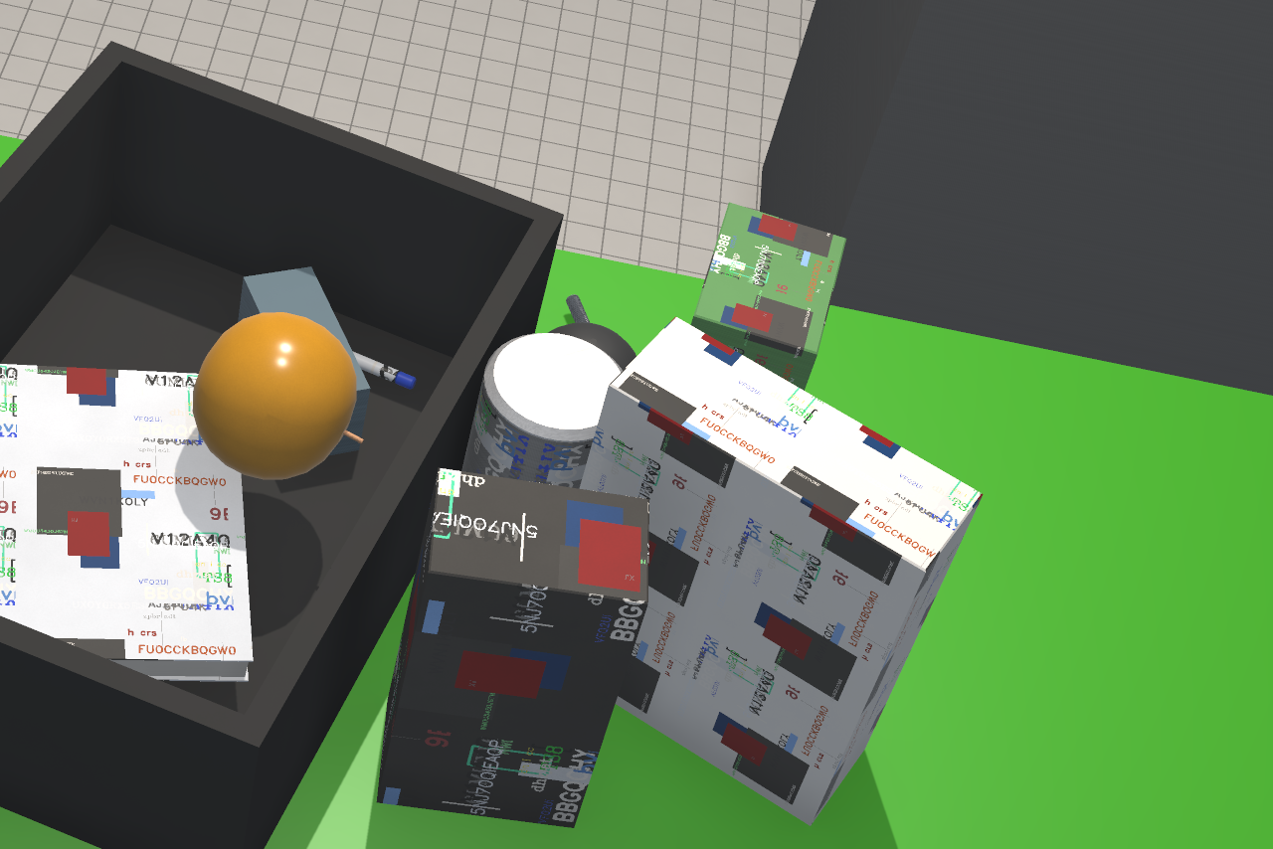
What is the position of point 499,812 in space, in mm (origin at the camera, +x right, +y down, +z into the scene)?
(-64, 183, 1139)

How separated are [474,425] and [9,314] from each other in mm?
256

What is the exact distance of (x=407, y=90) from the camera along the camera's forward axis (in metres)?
2.74

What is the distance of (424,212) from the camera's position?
50.34 inches

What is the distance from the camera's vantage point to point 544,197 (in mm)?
2663

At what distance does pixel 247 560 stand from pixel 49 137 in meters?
0.24

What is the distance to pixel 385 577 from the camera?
1148 mm

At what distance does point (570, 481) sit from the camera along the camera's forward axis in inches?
47.12

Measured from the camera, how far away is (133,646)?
3.657ft

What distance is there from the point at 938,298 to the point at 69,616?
3.976 feet

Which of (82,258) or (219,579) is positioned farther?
(82,258)

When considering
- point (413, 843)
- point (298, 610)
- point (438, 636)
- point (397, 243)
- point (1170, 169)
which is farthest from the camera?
point (1170, 169)

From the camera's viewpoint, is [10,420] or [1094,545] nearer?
[10,420]

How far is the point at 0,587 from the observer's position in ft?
3.67

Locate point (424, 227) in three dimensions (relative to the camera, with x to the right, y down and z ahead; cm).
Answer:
(-11.3, -10.5, 128.5)

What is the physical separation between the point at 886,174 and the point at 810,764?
1.02 meters

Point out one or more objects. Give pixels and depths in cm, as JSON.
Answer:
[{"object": "box", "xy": [513, 647], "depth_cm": 104.9}]

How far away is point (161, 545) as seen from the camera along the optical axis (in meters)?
1.16
